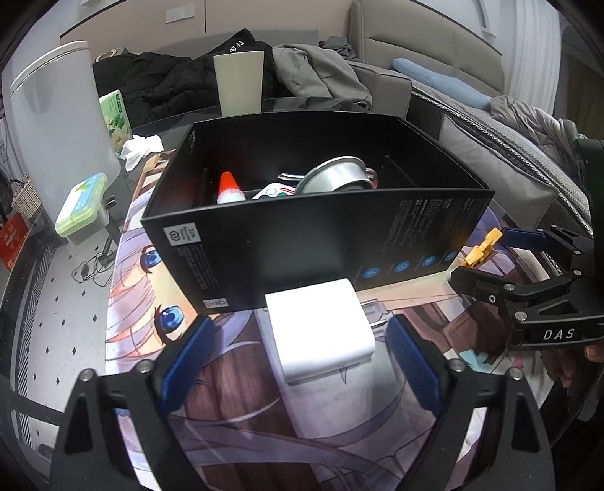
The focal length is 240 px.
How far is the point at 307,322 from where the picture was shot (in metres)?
0.096

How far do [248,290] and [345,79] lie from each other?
925mm

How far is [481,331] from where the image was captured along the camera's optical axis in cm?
11.6

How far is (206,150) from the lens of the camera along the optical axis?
163mm

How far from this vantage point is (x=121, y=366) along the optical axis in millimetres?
94

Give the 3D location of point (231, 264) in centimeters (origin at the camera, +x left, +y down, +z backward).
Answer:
(3.0, 0.8, -9.6)

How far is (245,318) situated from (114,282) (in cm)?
11.0

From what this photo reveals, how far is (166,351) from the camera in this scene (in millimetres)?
72

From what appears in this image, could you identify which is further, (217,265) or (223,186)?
(223,186)

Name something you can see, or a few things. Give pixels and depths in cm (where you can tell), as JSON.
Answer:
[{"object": "white charger block", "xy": [323, 330], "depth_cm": 9.4}, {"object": "orange-capped glue bottle", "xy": [229, 188], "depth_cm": 15.9}, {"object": "green-lidded container", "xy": [80, 205]}, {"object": "metal pot", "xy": [334, 176], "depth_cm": 13.4}, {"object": "white remote", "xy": [271, 192]}, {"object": "green tissue pack", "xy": [116, 111]}]

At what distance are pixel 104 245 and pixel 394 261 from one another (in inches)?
9.25

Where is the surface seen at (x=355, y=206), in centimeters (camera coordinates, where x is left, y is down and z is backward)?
(-2.0, -1.5, -8.7)

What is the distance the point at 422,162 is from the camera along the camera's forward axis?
155mm

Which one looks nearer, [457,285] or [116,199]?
[457,285]

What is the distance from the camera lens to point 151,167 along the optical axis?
24.9 centimetres

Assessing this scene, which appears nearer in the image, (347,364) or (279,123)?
(347,364)

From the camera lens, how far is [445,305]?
0.431ft

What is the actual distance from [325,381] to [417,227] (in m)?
0.089
